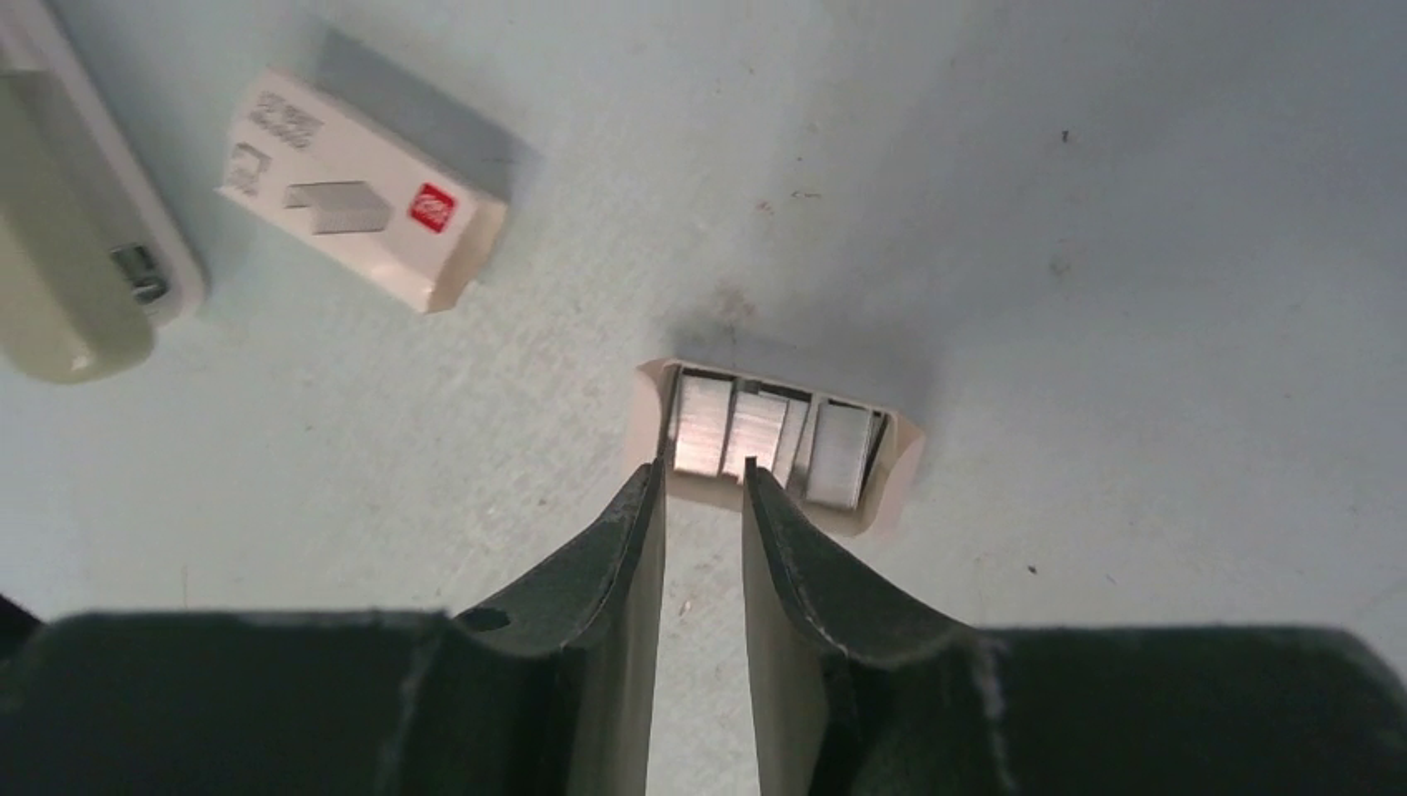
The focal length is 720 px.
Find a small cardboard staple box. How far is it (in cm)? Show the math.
Location: (329, 178)
Edge pixels: (323, 250), (391, 135)
Size in pixels = √((391 − 323)² + (250 − 135)²) = 134 px
Real size ≈ 2.9 cm
Depth = focal length × real size ÷ size in pixels = 720 × 2.9 ÷ 134 = 15.6 cm
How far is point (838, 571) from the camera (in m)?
0.090
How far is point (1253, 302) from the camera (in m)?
0.146
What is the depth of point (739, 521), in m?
0.191
